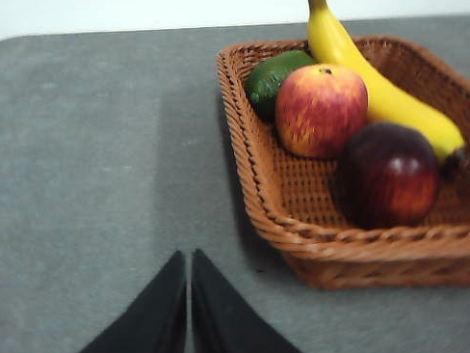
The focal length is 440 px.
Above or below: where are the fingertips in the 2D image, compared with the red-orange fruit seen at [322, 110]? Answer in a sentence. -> In the 2D image, the fingertips are below the red-orange fruit seen at [322, 110].
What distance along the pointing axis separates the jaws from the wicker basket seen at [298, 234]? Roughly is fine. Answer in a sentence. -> The approach depth from the fingertips to the wicker basket seen at [298, 234] is about 8 centimeters.
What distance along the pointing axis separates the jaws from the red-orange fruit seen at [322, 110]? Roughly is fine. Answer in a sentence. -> The approach depth from the fingertips to the red-orange fruit seen at [322, 110] is about 21 centimeters.
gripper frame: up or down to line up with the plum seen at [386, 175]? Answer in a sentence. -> For pointing at the plum seen at [386, 175], the required vertical shift in the end effector's frame is down.
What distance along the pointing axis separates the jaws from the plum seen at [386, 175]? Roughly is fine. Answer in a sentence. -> The approach depth from the fingertips to the plum seen at [386, 175] is about 13 centimeters.
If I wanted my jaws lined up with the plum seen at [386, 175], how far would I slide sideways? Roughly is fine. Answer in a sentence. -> In the left-right direction, the plum seen at [386, 175] is displaced from the claw by 11 centimeters right.
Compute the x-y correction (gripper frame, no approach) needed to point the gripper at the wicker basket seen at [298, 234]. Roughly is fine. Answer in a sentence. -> To line the gripper up with the wicker basket seen at [298, 234] in its own frame, it should move 5 centimeters right and 4 centimeters down.
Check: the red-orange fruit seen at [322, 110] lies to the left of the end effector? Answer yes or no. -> no
